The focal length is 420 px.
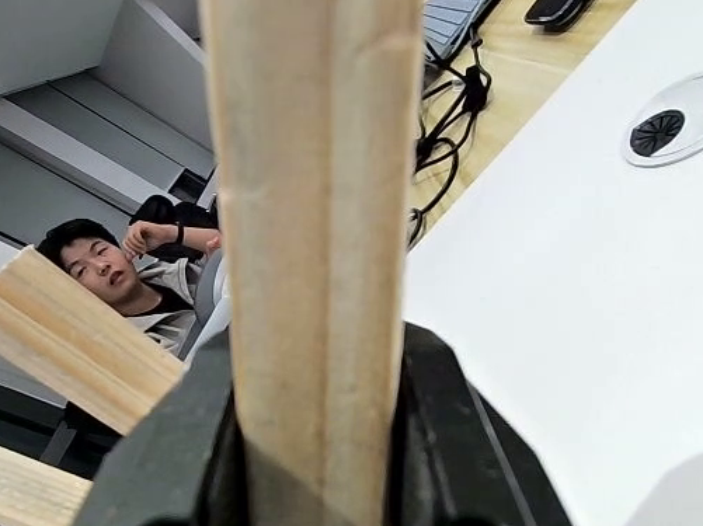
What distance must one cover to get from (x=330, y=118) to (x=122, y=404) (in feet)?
0.527

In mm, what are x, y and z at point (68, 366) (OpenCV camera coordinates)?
(-110, 40, 155)

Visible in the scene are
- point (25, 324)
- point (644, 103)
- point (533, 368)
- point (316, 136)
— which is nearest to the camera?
point (316, 136)

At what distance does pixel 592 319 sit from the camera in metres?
0.218

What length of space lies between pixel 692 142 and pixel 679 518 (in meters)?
0.177

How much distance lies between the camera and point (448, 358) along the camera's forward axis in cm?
7.1

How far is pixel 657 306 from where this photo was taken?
0.196m

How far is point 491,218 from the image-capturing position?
1.094ft

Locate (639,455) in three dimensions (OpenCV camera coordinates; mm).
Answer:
(111, 75, 168)

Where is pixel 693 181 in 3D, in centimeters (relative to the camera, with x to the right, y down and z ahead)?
(16.1, -3.8, 21.7)

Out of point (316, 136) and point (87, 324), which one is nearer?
point (316, 136)

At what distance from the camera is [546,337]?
9.18 inches

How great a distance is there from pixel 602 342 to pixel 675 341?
2.9 centimetres

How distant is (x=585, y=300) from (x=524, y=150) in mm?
162

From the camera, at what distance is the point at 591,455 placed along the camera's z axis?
0.181 m

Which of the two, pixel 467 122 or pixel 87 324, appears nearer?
pixel 87 324

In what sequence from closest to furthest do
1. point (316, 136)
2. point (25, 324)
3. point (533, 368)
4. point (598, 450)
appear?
point (316, 136) → point (25, 324) → point (598, 450) → point (533, 368)

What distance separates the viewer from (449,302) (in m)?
0.319

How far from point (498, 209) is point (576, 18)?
210mm

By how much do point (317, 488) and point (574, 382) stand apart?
18.3 cm

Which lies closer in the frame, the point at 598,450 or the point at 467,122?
the point at 598,450

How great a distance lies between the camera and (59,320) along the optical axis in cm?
15.8

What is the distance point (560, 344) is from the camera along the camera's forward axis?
0.224 meters
